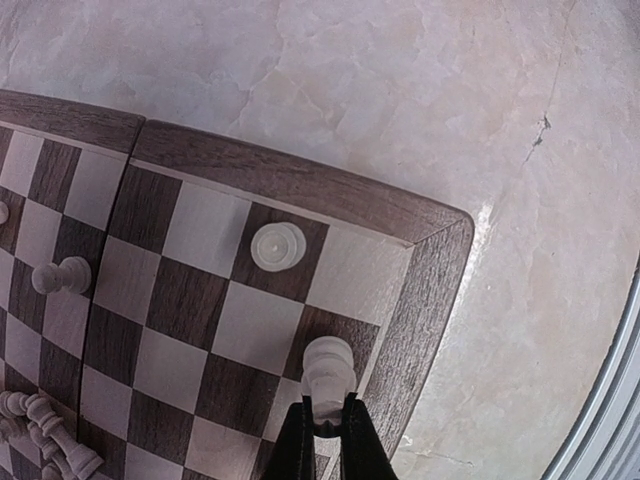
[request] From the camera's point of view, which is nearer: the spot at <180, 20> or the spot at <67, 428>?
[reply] spot at <67, 428>
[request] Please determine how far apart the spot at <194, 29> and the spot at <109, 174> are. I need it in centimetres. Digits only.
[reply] 9.2
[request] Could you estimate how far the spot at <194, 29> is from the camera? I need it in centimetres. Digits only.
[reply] 15.8
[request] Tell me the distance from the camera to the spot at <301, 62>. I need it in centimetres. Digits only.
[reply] 15.7
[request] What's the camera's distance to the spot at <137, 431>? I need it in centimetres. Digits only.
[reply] 12.9
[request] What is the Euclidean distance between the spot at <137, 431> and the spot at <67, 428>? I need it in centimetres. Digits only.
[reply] 4.6
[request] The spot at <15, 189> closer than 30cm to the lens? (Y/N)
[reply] Y
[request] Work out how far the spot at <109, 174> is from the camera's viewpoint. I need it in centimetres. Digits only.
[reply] 13.1
